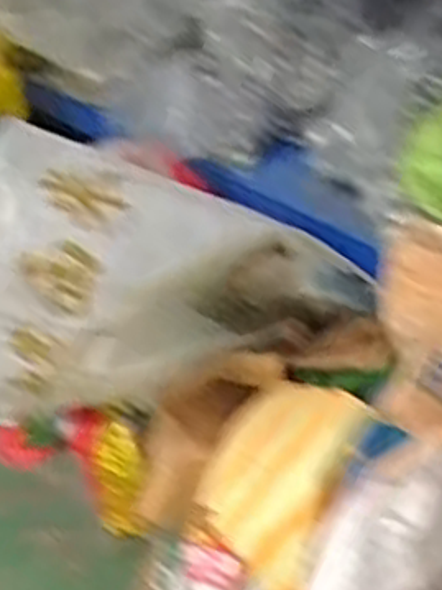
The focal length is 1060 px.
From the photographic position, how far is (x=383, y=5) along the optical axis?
5.479 ft

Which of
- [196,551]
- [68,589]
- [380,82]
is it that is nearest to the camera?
[196,551]

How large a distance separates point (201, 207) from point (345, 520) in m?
0.62

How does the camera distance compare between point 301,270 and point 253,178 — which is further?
point 253,178

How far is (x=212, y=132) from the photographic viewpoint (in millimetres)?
1636

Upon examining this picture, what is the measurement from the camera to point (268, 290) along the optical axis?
1398 millimetres

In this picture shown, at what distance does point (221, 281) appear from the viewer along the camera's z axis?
1.38m

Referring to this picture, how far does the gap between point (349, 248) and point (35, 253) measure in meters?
0.42

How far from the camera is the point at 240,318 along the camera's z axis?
1.42 meters

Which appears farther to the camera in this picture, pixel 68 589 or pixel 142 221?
pixel 68 589

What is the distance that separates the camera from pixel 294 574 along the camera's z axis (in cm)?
119.6

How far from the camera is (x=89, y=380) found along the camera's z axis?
134.0 cm

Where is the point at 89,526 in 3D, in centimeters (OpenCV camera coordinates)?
(-22.5, 40.0, 185.1)

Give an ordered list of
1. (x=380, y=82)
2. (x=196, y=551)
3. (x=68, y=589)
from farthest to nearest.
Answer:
1. (x=68, y=589)
2. (x=380, y=82)
3. (x=196, y=551)

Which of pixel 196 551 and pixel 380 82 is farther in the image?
pixel 380 82

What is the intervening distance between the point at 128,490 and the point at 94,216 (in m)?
0.65

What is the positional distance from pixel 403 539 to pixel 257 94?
1042 millimetres

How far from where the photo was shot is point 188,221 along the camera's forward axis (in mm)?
1347

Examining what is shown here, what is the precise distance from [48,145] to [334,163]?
443mm

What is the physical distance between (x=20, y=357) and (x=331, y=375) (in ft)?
1.42

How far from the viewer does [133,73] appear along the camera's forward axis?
1.83 m

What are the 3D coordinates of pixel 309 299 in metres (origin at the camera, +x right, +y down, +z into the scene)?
(0.120, 0.007, 1.422)

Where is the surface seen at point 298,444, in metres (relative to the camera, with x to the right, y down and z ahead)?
(0.091, 0.176, 1.239)
